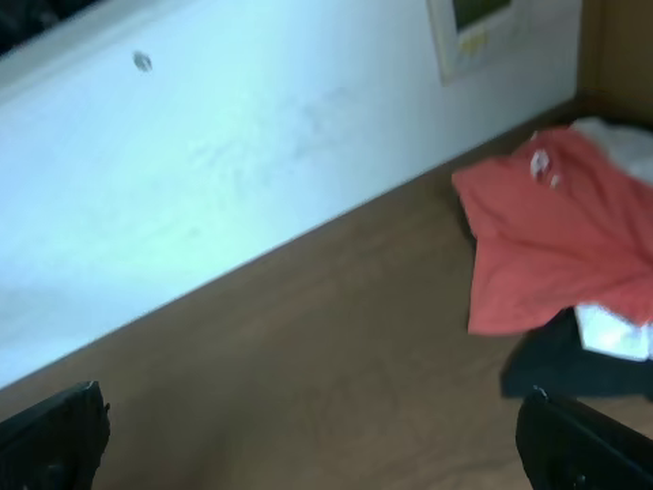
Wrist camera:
nearer the camera? point (157, 264) or point (238, 117)
[1] point (238, 117) [2] point (157, 264)

1

How far is point (421, 86) from where the picture was taken?
[1] 61.7 centimeters [2] 260.4 centimeters [3] 99.7 centimeters [4] 161.1 centimeters

1

Is point (38, 313) more distant from the camera than 100 centimeters?
[1] No [2] Yes

1

Estimate the distance between the camera and point (408, 134).
[1] 42.8 centimeters [2] 66.0 centimeters

2

Length of the straight line joining point (178, 253) and point (38, 313)?
[1] 10.6 centimeters [2] 23.1 centimeters

2

How far is point (157, 264) to point (408, 134)?
[1] 42.8 centimeters [2] 143.8 centimeters [3] 23.3 centimeters [4] 78.4 centimeters

1

What distance is point (27, 387) from the camera at?
[1] 169.3 centimeters [2] 69.9 centimeters [3] 263.4 centimeters [4] 108.8 centimeters

2

How far off is point (178, 253) from whoever took this picture?
[1] 139.2 centimeters [2] 66.4 centimeters [3] 610.6 centimeters [4] 291.5 centimeters

2

